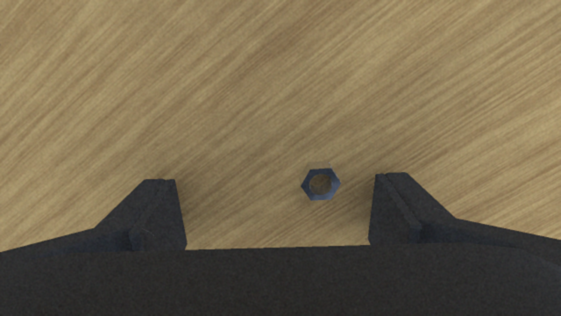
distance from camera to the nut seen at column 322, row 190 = 8 cm.
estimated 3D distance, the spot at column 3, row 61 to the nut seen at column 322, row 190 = 9 cm.
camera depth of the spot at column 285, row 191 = 9 cm.
